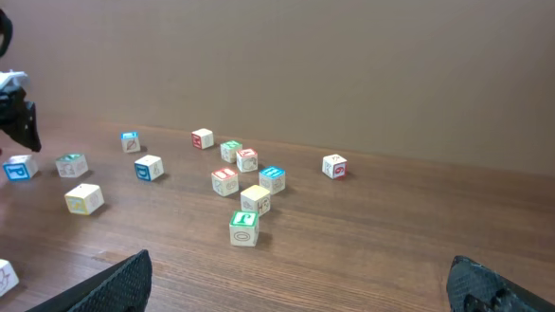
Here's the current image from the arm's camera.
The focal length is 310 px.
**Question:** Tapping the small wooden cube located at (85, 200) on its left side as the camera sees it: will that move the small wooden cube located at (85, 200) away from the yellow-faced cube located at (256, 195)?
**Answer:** no

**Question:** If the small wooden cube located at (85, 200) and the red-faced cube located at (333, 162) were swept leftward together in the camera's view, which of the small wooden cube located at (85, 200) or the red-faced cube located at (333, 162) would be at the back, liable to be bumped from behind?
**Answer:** the red-faced cube

